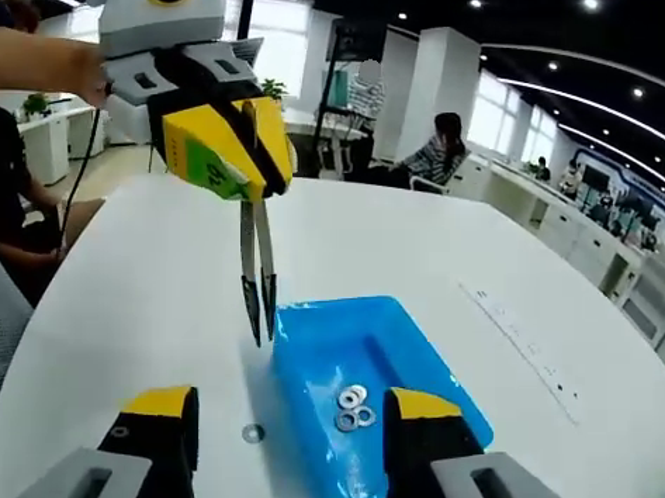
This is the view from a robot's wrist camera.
**Question:** Please estimate how far the point at [212, 239] lies from the point at [484, 424]. Give it in centimeters. Tell me briefly.
**Answer:** Approximately 39.1 cm.

**Question:** Estimate the camera's range to the point at [212, 239]. Give it in centimeters. Tell me briefly.
**Answer:** Its depth is about 39.9 cm.

**Question:** For my depth test, please say which of the point at [221, 194] and the point at [484, 424] is the farther object. Tell me briefly.
**Answer:** The point at [484, 424].

**Question:** How much distance separates the camera from the point at [294, 449]? Give it in centimeters. Tell me briefly.
**Answer:** Somewhere near 17.7 cm.

